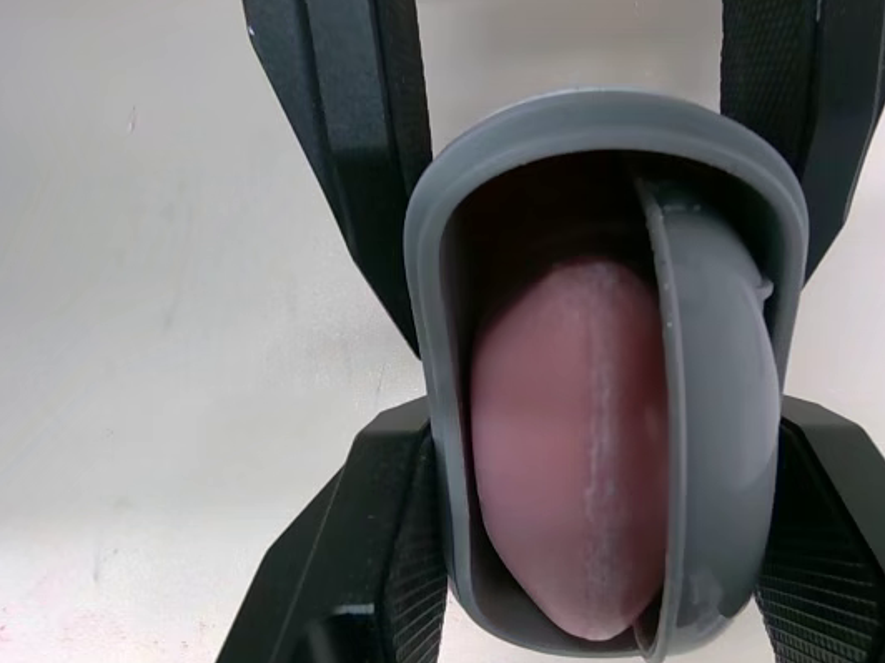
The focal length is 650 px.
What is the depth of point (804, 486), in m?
0.067
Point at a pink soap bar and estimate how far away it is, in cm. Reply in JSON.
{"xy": [568, 378], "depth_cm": 6.0}
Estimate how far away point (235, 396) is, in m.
0.138
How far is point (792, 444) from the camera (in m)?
0.070
